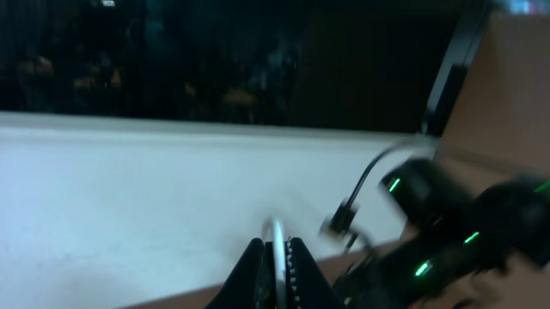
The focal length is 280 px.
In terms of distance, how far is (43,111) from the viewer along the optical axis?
1.474 feet

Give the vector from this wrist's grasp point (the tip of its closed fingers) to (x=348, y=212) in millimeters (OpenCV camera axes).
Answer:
(85, 34, 235)

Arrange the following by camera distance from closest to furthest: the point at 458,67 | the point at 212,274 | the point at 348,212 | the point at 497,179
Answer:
the point at 348,212 → the point at 212,274 → the point at 497,179 → the point at 458,67

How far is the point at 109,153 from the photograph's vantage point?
1.422 ft

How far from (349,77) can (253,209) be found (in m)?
0.41

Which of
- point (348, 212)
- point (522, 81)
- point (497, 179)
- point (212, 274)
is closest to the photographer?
point (348, 212)

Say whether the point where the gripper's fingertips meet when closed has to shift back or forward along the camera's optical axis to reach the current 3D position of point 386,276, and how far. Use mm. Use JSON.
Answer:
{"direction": "forward", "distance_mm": 195}

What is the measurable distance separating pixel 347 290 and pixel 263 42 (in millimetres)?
485

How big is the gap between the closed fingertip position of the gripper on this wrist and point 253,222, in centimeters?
56.1

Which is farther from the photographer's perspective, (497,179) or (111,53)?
(497,179)

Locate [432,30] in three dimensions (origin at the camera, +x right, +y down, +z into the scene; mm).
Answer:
(446, -357, 792)

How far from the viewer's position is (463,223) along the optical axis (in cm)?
26.0

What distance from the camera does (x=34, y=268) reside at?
44.5 centimetres

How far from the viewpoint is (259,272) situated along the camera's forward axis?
0.07 m

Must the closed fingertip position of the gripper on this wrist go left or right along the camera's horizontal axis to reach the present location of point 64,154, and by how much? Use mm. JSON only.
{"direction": "left", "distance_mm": 310}

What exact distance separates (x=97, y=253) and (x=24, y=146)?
0.711 ft

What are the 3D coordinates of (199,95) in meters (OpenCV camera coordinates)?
(-0.154, -0.118, 0.555)

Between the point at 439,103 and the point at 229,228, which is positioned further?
the point at 439,103

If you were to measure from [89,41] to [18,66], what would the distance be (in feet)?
0.35

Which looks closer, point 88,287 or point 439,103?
point 88,287

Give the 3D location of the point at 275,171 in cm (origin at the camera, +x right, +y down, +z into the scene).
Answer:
(-0.4, 3.6, 61.3)

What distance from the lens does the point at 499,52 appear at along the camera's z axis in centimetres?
74.4

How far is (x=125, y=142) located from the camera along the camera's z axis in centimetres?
44.0

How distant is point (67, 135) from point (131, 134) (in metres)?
0.08

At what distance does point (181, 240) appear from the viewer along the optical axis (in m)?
0.56

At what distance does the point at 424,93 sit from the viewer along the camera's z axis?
889 millimetres

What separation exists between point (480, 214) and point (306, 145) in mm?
408
